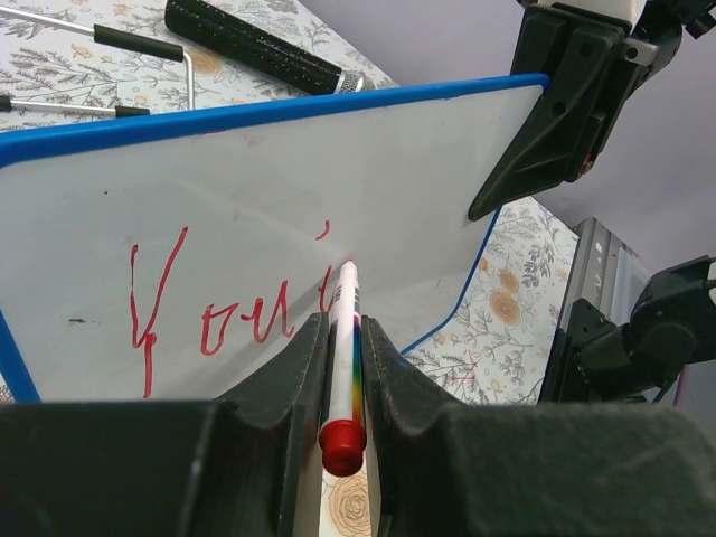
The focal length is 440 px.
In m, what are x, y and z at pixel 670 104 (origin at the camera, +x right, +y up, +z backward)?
(0.394, 0.206, -0.531)

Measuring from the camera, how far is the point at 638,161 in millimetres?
585

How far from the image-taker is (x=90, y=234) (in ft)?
0.39

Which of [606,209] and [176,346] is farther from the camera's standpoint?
[606,209]

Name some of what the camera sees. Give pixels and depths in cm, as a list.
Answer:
- black cylinder (253, 52): 45.5 cm
- white marker (340, 358): 12.1 cm

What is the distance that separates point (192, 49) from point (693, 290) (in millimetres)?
507

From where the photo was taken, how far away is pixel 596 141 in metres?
0.29

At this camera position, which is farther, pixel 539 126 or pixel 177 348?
pixel 539 126

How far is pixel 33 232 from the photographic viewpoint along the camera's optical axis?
0.11 metres

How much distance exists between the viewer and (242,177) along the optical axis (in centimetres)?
14.4

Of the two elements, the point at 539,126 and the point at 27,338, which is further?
the point at 539,126

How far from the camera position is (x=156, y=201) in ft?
0.42

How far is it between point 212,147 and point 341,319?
67 millimetres

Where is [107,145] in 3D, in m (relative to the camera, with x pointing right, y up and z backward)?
(-0.060, 0.032, -0.108)

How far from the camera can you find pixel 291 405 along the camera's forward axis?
0.241ft

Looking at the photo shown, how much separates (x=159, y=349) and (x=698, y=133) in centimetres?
65.7

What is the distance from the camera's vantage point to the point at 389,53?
0.65m

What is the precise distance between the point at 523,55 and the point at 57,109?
340 millimetres
